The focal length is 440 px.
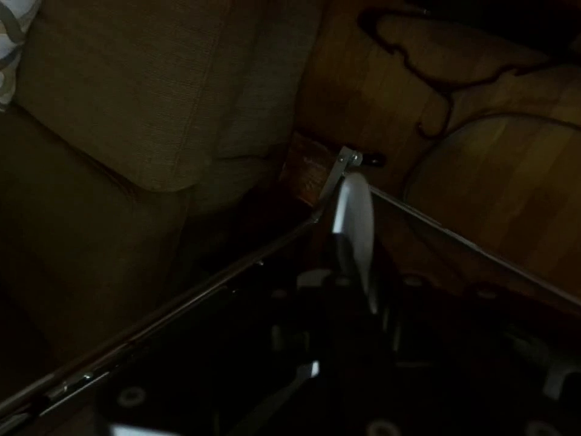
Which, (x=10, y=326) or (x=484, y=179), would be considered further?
(x=10, y=326)

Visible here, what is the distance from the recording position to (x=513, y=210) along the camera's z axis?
85.4 cm

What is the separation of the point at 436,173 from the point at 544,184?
18.6cm

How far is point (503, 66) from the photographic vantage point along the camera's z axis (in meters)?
0.800

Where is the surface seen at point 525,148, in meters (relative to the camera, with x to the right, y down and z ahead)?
(0.422, -0.125, 0.820)

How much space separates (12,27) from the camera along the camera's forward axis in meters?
0.695

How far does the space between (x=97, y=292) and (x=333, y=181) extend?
511 mm

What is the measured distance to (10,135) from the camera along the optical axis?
2.662 ft

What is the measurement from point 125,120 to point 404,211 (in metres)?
0.577

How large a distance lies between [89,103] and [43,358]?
0.653 metres

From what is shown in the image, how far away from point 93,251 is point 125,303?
115 millimetres

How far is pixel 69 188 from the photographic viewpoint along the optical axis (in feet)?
2.499

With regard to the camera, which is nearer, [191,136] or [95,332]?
[191,136]

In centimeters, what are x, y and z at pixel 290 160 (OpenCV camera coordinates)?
(-0.2, -13.4, 102.6)

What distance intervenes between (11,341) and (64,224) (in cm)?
43.5

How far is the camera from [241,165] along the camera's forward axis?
2.906ft

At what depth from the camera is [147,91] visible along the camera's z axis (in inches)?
24.88

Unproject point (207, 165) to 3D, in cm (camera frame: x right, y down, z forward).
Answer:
(-14.0, -9.0, 74.6)

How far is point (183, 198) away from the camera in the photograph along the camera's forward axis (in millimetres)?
763

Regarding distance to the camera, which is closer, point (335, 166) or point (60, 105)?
point (60, 105)

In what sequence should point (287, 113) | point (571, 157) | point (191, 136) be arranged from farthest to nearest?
point (287, 113), point (571, 157), point (191, 136)

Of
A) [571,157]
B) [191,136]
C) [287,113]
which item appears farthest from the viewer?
[287,113]

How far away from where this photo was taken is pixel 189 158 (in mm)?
688
